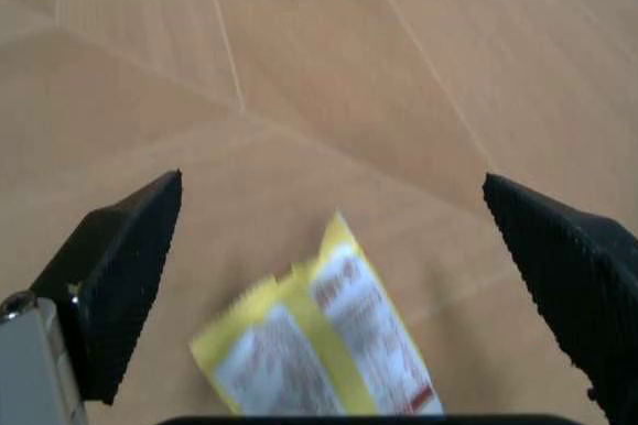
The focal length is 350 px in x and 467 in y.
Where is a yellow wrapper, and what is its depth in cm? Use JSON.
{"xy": [314, 341], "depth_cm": 16.6}
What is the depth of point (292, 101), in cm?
25.0
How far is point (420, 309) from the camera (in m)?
0.180
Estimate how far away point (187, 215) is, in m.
0.214
